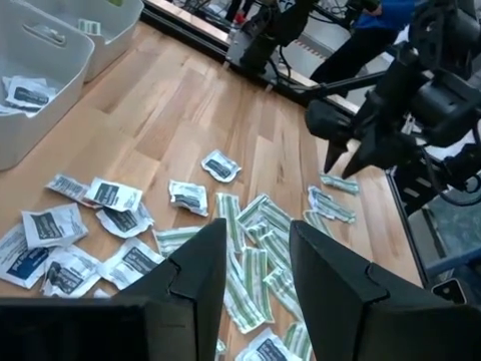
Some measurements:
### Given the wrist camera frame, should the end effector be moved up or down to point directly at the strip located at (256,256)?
down

